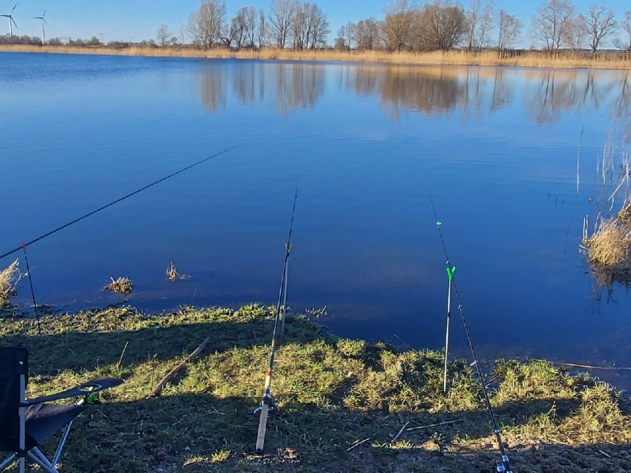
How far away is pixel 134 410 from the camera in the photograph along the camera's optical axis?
12.3 ft

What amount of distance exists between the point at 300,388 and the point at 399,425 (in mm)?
734

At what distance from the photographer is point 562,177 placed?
12585 mm

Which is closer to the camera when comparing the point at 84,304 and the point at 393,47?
the point at 84,304

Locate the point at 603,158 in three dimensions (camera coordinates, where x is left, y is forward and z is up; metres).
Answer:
(-5.88, 12.77, 1.61)

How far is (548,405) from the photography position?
13.7ft

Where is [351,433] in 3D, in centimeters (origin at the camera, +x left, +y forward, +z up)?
(-21, 364, -117)

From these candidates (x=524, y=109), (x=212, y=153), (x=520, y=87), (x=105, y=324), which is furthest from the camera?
(x=520, y=87)

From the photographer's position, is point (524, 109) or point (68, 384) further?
point (524, 109)

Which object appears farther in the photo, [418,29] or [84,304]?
[418,29]

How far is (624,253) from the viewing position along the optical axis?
788 centimetres

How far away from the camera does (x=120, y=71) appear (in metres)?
39.6

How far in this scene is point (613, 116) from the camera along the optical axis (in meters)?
20.5

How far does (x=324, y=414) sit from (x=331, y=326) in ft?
6.67

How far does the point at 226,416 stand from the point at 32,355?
6.04 feet

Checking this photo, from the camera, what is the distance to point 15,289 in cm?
644

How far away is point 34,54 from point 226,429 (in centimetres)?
7204

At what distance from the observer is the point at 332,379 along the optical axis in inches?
172

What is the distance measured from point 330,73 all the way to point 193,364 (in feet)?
126

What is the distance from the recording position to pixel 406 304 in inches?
253

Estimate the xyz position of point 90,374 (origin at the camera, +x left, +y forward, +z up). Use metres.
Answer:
(1.60, 4.26, -0.98)

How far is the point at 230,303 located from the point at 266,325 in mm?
952

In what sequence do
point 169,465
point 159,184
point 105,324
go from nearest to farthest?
1. point 169,465
2. point 105,324
3. point 159,184
